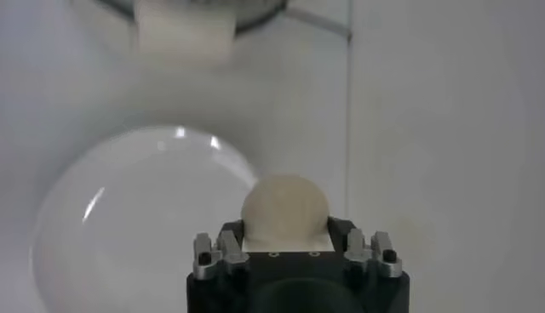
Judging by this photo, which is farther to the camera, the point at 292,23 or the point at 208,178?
the point at 292,23

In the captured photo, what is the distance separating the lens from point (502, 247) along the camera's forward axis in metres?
0.33

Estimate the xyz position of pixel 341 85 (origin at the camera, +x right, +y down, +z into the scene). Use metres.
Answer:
(0.133, -0.152, 0.576)

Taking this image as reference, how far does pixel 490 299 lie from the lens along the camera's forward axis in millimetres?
339

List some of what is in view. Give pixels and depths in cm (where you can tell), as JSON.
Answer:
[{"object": "baozi", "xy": [283, 206]}, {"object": "plate", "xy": [129, 221], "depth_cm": 39.3}]

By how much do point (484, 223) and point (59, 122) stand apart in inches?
22.11

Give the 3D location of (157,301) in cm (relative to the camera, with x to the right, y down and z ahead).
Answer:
(-17.2, 20.8, 41.1)

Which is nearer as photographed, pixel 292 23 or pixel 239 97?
pixel 239 97

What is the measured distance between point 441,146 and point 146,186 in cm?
43.2

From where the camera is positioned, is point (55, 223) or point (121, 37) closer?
point (55, 223)

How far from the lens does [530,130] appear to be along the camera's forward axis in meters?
0.32

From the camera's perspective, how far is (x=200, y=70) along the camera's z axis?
0.45 m

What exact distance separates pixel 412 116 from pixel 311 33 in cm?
24.9

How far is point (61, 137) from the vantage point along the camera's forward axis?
368 mm

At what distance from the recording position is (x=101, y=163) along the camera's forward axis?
1.216 ft

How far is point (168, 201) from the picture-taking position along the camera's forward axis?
0.42 meters

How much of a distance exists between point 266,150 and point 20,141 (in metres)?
0.34

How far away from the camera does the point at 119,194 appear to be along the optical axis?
38.8 centimetres
